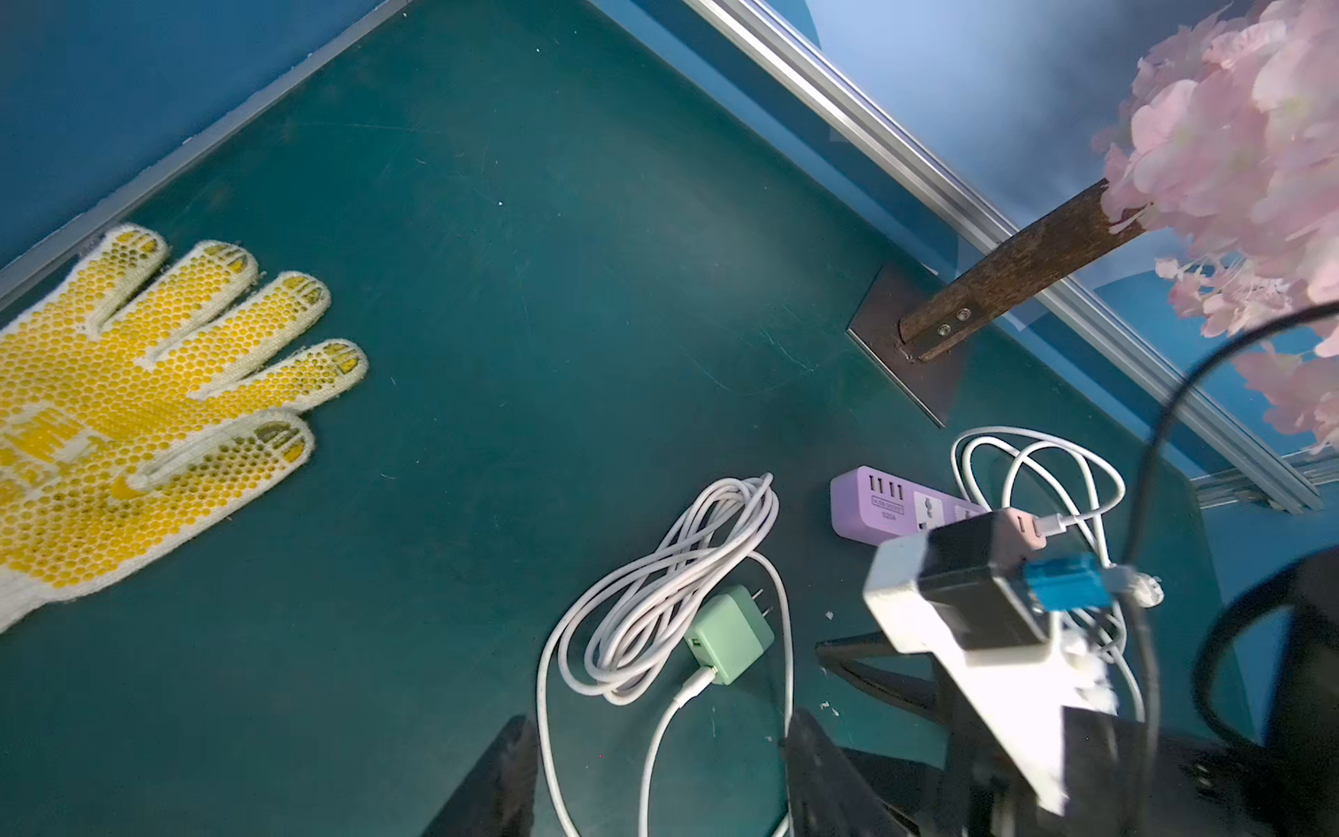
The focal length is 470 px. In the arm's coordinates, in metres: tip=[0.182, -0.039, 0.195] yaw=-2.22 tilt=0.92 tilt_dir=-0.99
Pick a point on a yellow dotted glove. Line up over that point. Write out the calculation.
Yellow dotted glove: pixel (146, 434)
Spot straight below the gripper: (520, 682)
Offset right in the image ≈ -0.178 m
Offset up in the image ≈ 0.099 m
Image right, in the arm's axes = (cos(yaw), sin(yaw)) = (cos(-2.22), sin(-2.22)) = (-0.605, -0.797)
Image up, in the arm's axes = (-sin(yaw), cos(yaw)) = (0.797, -0.605)
Move = offset right × image right + offset up × image up = -0.178 × (-0.605, -0.797) + 0.099 × (0.797, -0.605) = (0.187, 0.082) m
New position = tip + move = (0.182, -0.039) + (0.187, 0.082) = (0.369, 0.043) m
Distance to move = √(0.187² + 0.082²) = 0.204 m
Lined up before moving (within 0.02 m)? 0.204 ≥ 0.02, so no
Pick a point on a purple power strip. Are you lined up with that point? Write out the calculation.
Purple power strip: pixel (886, 507)
Spot straight below the gripper: (520, 682)
Offset right in the image ≈ 0.261 m
Offset up in the image ≈ 0.113 m
Image right, in the arm's axes = (cos(yaw), sin(yaw)) = (cos(-2.22), sin(-2.22)) = (-0.605, -0.797)
Image up, in the arm's axes = (-sin(yaw), cos(yaw)) = (0.797, -0.605)
Move = offset right × image right + offset up × image up = 0.261 × (-0.605, -0.797) + 0.113 × (0.797, -0.605) = (-0.068, -0.276) m
New position = tip + move = (0.182, -0.039) + (-0.068, -0.276) = (0.114, -0.315) m
Distance to move = √((-0.068)² + (-0.276)²) = 0.284 m
Lined up (within 0.02 m)? 0.284 ≥ 0.02, so no
